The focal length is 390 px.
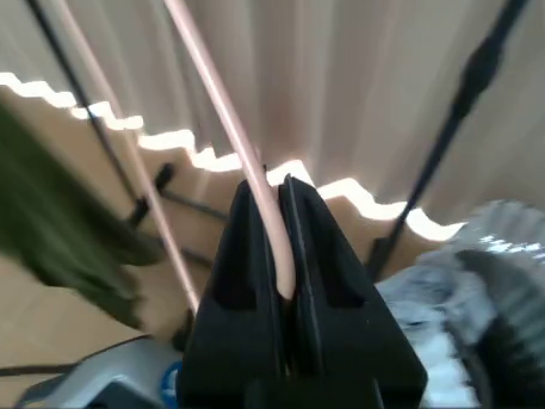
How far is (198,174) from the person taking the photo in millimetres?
1251

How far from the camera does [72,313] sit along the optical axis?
108.3cm

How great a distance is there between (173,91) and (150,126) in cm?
21.0

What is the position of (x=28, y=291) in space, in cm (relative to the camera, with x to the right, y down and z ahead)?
(-74.0, 26.3, 111.4)

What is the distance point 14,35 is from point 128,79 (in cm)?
34.9

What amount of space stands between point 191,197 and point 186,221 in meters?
0.083

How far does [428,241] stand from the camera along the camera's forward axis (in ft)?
3.750

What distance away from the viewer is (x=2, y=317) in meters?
1.079

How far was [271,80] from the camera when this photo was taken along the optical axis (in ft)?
3.066

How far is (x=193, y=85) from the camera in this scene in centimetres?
102.5

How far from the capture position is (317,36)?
0.815 m

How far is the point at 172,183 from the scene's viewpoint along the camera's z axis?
4.067 ft

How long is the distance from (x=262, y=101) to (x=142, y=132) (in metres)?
0.495

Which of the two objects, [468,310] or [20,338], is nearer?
[468,310]

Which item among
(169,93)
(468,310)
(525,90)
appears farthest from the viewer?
(169,93)

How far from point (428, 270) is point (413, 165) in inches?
21.85

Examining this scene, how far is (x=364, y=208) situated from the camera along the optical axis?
1.190 meters

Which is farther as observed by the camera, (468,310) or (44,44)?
(44,44)

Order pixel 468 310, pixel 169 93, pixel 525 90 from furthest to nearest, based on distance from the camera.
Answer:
pixel 169 93 > pixel 525 90 > pixel 468 310

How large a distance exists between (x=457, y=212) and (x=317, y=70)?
623mm

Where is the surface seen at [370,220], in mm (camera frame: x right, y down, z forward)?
(284, 46, 1170)

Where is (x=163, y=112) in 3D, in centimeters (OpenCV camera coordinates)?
(-33.1, -27.7, 115.1)
